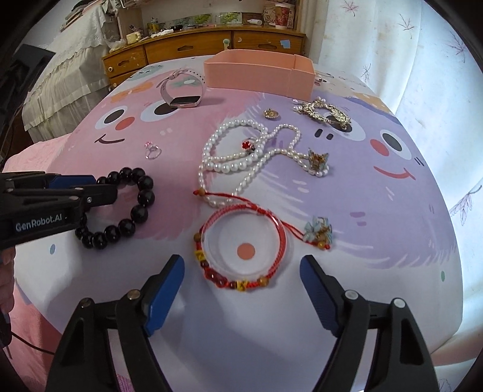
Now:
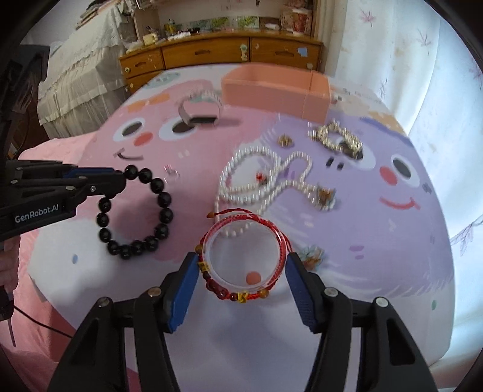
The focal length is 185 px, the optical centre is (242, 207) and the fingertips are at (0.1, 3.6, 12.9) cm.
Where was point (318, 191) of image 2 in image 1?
[310, 155]
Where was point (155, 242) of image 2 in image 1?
[132, 226]
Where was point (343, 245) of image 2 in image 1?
[343, 211]
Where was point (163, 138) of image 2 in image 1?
[145, 120]
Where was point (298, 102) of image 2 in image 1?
[282, 80]
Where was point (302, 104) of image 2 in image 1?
[286, 81]
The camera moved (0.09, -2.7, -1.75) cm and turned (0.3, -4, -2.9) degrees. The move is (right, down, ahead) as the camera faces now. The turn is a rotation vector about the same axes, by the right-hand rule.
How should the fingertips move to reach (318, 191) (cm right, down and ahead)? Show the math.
Match in image 1: (310, 155)
Lens distortion: small
Without the rotation = (310, 155) rotated by (-0.3, 4, 2.9) degrees = (328, 158)
Disparity in y = 158 - 191 = -33 px
Pixels from centre = 158 - 207 = -49 px
Depth = (focal length * move down - pixels from centre * move ahead) / disparity = (185 * (-2.7) - (-49) * (-1.75)) / (-33) = (-499.5 - 85.75) / (-33) = -585.25 / (-33) = 17.7 cm
Right of the camera: about 7.9 cm
Down from the camera: about -1.7 cm
Offset = (right, down, depth) - fingertips = (7.9, -1.7, 17.7) - (0.1, 3.6, 12.9) = (7.8, -5.3, 4.8) cm
Between the fingers? no
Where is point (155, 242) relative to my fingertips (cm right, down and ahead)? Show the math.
Match in image 1: (132, 226)
Lens distortion: too large to triangulate
Depth: about 15.2 cm
Right of the camera: about -7.8 cm
Down from the camera: about 3.2 cm
Offset = (right, down, depth) - fingertips = (-7.8, 3.2, 15.2) - (0.1, 3.6, 12.9) = (-7.9, -0.4, 2.3) cm
Between the fingers? no
